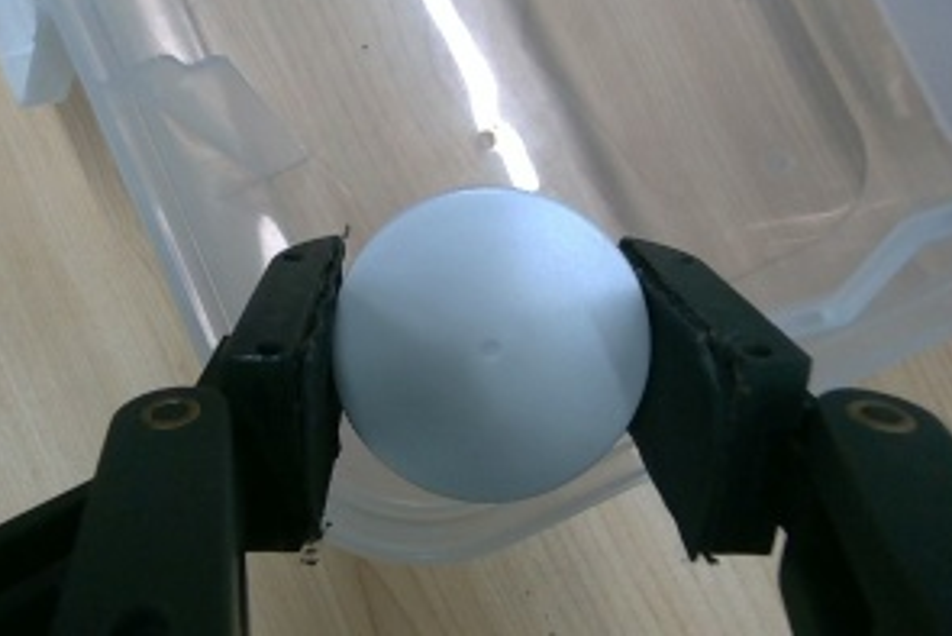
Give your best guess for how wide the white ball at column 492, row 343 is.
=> About 3.7 centimeters.
